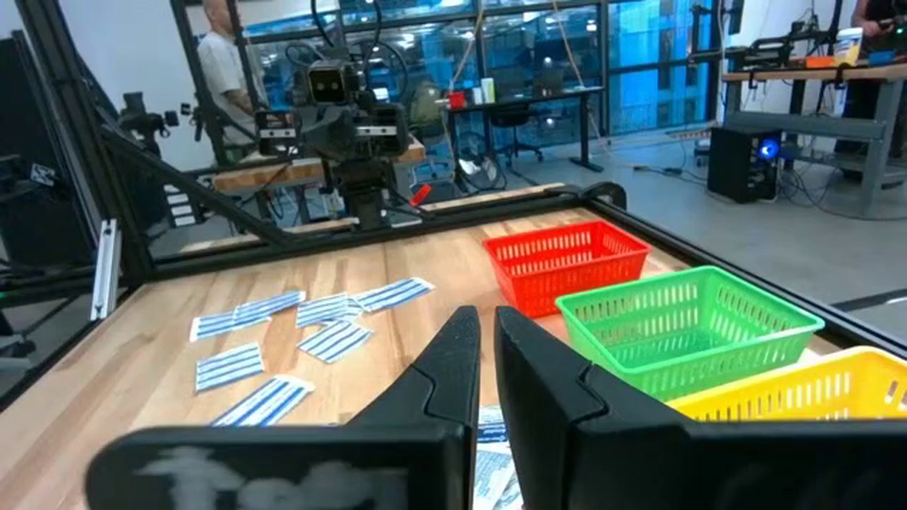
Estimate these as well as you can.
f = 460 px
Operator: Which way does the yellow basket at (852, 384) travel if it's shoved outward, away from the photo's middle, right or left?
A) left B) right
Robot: B
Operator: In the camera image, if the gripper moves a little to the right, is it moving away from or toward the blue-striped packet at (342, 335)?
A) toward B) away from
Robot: B
